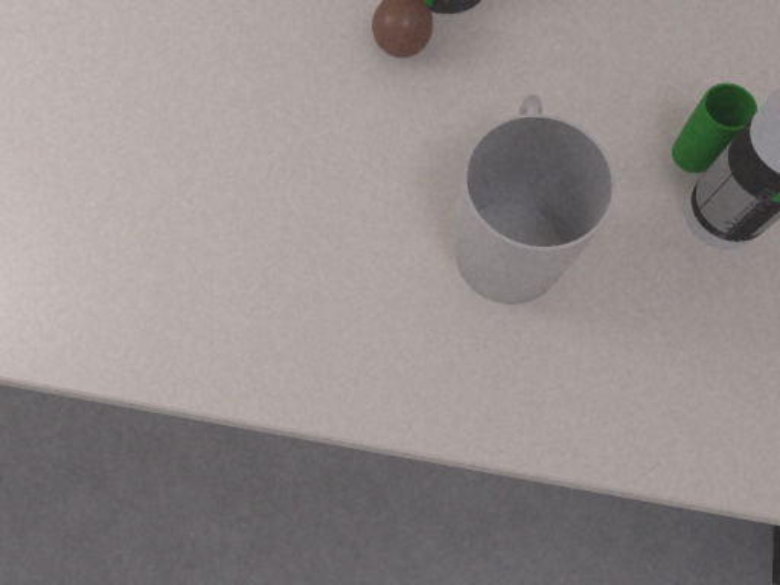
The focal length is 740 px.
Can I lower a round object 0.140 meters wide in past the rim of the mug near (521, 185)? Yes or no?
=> No
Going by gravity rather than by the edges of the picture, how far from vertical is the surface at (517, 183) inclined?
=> ~4 degrees
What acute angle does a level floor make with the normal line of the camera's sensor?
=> ~71 degrees
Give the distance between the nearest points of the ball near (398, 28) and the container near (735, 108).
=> ~0.200 meters
